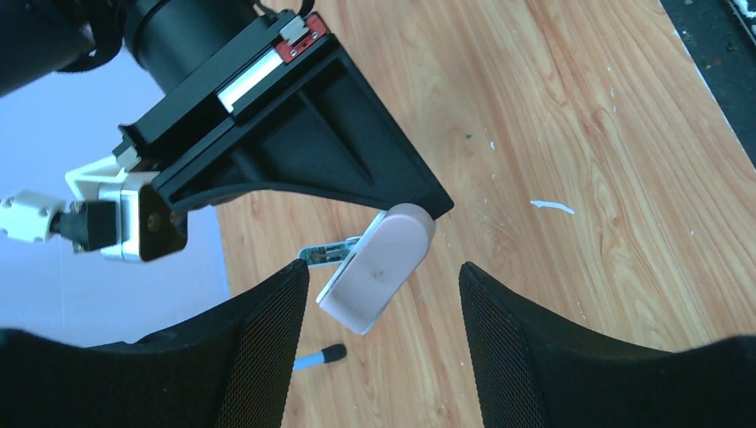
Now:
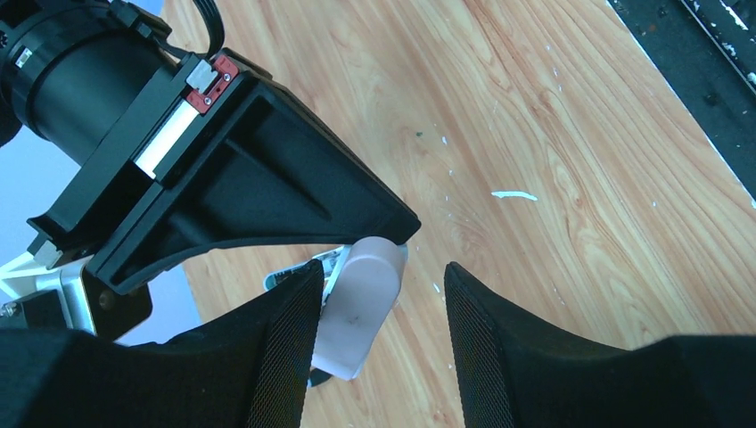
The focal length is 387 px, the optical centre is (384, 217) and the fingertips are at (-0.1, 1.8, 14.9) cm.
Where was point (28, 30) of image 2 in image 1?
out of view
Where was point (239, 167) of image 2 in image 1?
[303, 119]
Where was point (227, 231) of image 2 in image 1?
[280, 175]
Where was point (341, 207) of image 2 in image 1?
[385, 175]
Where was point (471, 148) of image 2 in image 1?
[517, 155]
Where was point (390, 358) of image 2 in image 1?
[405, 347]
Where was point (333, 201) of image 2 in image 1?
[379, 168]
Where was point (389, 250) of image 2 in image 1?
[423, 216]
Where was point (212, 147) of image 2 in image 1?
[286, 95]
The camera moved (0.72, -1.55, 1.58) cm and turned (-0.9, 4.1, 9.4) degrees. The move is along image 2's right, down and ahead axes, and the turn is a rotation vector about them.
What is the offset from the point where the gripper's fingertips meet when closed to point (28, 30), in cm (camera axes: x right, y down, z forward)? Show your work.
Same point in image 1: out of view, so can't triangulate
Depth by eye ≈ 13.0 cm
Right of the camera ≈ -12.1 cm
Down from the camera ≈ -6.4 cm
Offset = (right, down, depth) − fingertips = (-12.1, -6.4, 13.0) − (-0.1, 1.8, 14.9) = (-12.0, -8.2, -1.9) cm
Between the fingers? no
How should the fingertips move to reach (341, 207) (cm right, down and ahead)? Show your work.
Same point in image 1: (385, 175)
Lens distortion: small
Without the rotation = (385, 175) rotated by (0.9, -4.1, -9.4) degrees = (350, 171)
Disparity in y = 171 − 207 = -36 px
Pixels from centre = 171 − 217 = -46 px
Depth = (focal length × move down − pixels from centre × move ahead) / disparity = (387 × (-1.55) − (-46) × 1.58) / (-36) = (-599.85 − (-72.68)) / (-36) = -527.17 / (-36) = 14.6 cm
Right of the camera = (x − centre x) × depth / focal length = (341 − 384) × 14.6 / 387 = -1.6 cm
Down from the camera = (y − centre y) × depth / focal length = (207 − 217) × 14.6 / 387 = -0.4 cm
Offset = (right, down, depth) − fingertips = (-1.6, -0.4, 14.6) − (-0.1, 1.8, 14.9) = (-1.5, -2.2, -0.3) cm
Between the fingers? maybe
